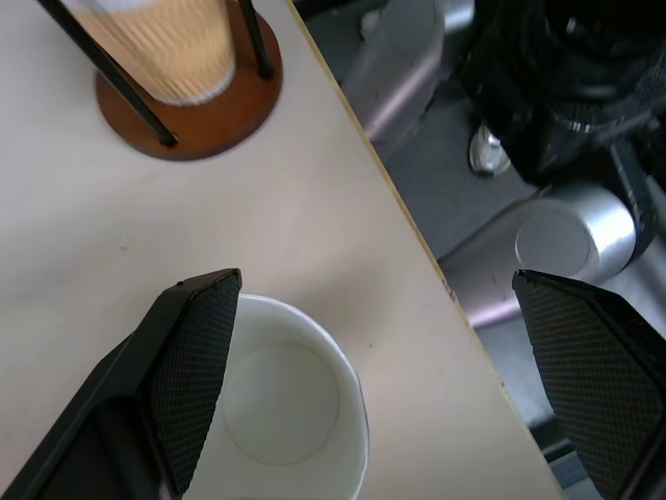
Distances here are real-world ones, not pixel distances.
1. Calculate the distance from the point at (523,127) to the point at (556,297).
293 millimeters
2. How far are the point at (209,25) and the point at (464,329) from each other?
178 millimeters
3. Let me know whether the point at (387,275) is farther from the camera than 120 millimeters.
Yes
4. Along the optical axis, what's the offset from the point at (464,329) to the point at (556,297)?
-104 millimeters
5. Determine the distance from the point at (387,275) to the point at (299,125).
93 millimeters
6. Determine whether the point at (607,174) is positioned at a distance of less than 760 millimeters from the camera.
Yes
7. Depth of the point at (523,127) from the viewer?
334 millimeters
